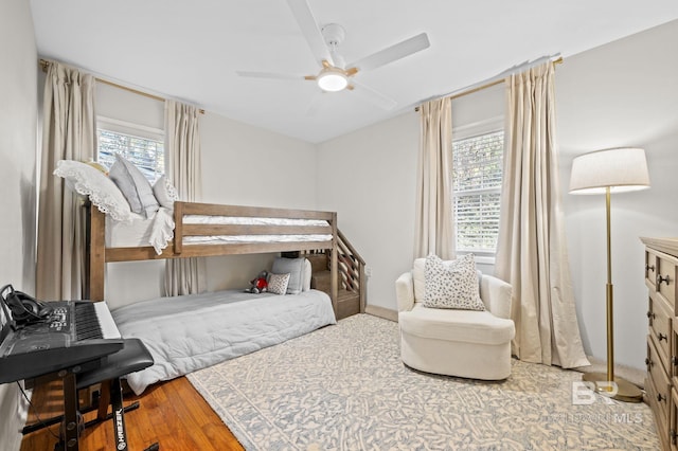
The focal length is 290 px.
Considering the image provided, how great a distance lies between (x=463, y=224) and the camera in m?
3.13

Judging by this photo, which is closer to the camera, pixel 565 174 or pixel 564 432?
pixel 564 432

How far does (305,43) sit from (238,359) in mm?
2644

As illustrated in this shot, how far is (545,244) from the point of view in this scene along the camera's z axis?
2398 mm

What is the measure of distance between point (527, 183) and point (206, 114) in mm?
3504

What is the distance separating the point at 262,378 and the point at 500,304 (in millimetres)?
1939

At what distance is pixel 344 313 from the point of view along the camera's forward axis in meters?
3.66

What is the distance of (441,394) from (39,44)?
394cm

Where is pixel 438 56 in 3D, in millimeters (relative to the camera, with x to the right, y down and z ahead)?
(825, -1407, 2385)

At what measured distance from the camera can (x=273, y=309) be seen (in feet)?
9.29

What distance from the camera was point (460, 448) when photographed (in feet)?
4.75

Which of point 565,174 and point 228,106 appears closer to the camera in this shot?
point 565,174

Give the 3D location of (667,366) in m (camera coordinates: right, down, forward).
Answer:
(1.49, 0.64, 1.30)

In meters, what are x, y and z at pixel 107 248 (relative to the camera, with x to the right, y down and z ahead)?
(-1.66, 0.16, 2.06)

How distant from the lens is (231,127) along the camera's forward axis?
12.1 feet

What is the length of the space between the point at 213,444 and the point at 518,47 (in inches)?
133

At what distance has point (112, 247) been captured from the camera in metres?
2.08

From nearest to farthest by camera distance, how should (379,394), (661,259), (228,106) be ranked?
(661,259) < (379,394) < (228,106)

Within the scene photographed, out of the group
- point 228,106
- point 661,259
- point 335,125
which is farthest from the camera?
point 335,125

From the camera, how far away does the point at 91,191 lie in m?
1.92

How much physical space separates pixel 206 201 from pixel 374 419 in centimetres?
287

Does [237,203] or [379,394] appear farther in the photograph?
[237,203]

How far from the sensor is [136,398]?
6.30ft
